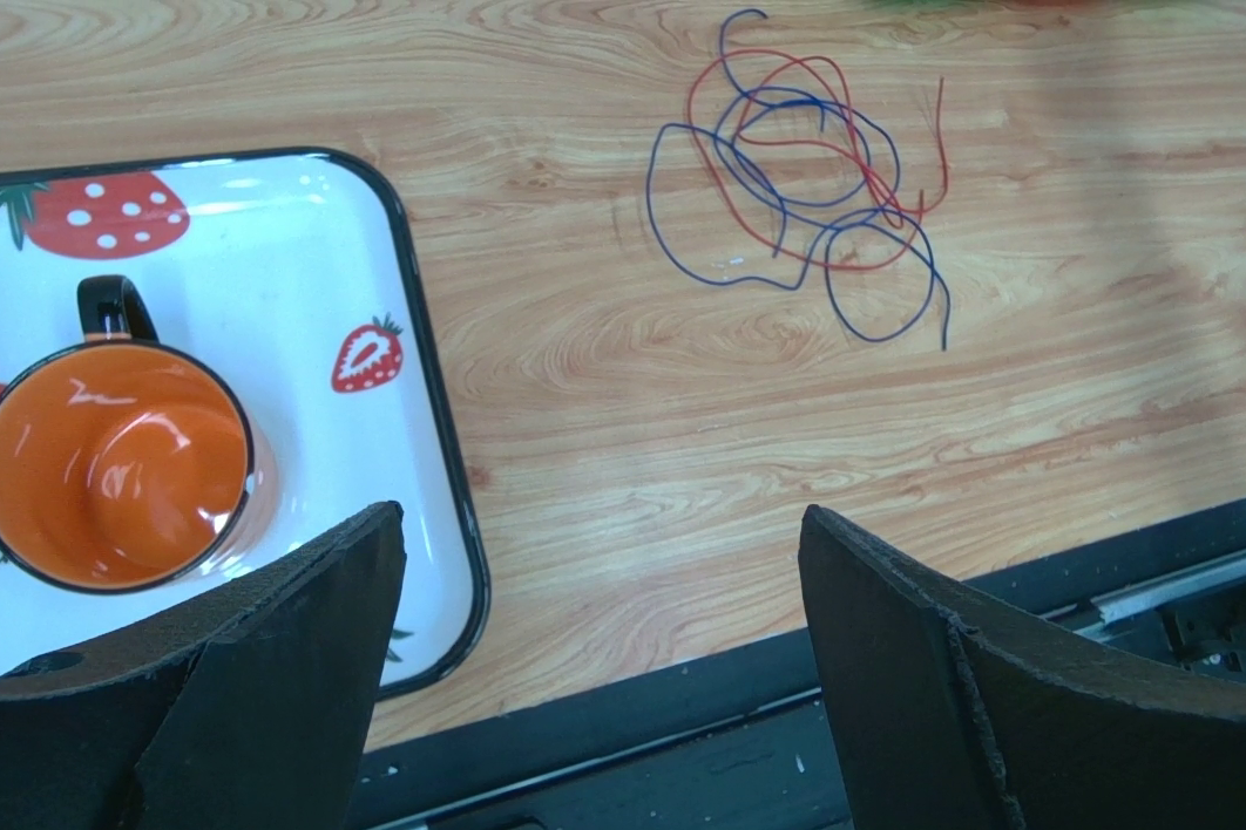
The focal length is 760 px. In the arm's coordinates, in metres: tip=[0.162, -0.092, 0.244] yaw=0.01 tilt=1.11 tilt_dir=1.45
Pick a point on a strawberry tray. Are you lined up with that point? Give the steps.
Strawberry tray: at (425, 388)
Where the gripper would land if lowered vertically: (479, 565)
Offset right in the picture ≈ -0.030 m
Offset up in the picture ≈ 0.086 m
Picture right, in the arm's axes = (cos(yaw), sin(yaw)) = (cos(0.01), sin(0.01)) = (1.000, 0.010)
Picture up, in the arm's axes = (-sin(yaw), cos(yaw)) = (-0.010, 1.000)
Move = offset right × picture right + offset up × picture up = -0.030 × (1.000, 0.010) + 0.086 × (-0.010, 1.000) = (-0.031, 0.086) m
New position = tip + move = (0.162, -0.092) + (-0.031, 0.086) = (0.131, -0.006) m
Length of the move = √((-0.031)² + 0.086²) = 0.091 m
Lined up (within 0.02 m)? 0.091 ≥ 0.02, so no
